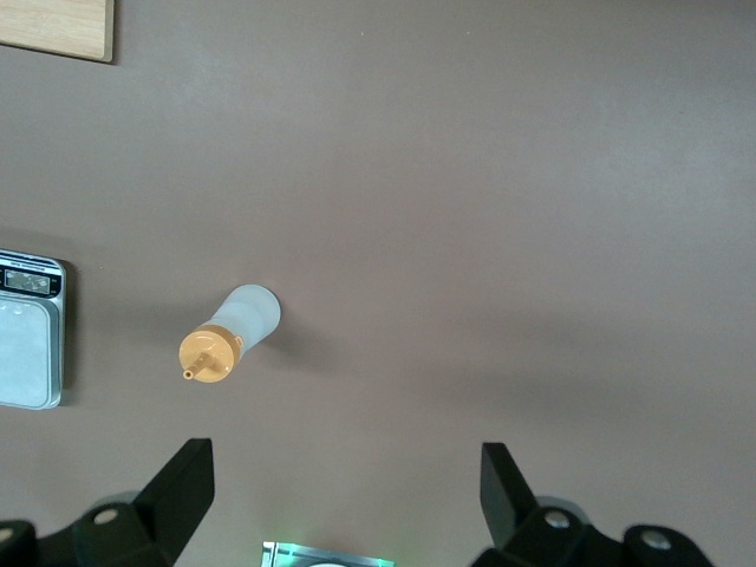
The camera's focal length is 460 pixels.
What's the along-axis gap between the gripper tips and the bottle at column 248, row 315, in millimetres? 339 mm
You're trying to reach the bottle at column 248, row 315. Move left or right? Left
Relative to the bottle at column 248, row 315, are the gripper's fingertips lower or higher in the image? Lower
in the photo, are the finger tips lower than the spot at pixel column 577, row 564 No
